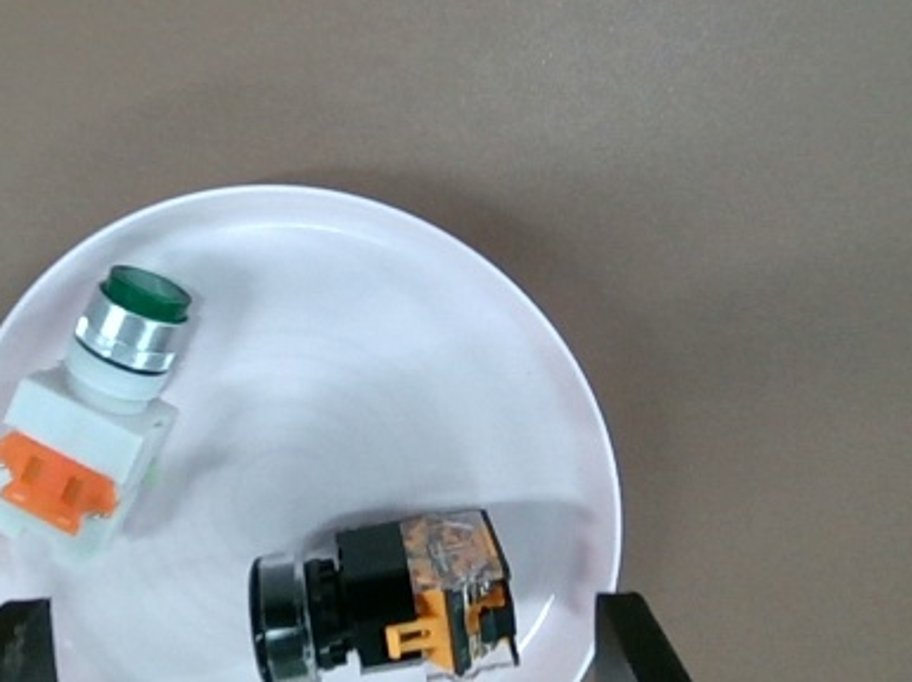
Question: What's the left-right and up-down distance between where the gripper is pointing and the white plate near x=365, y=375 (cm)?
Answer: In the wrist camera view, aligning the jaws with the white plate takes a move of 0.7 centimetres to the right and 2.1 centimetres up.

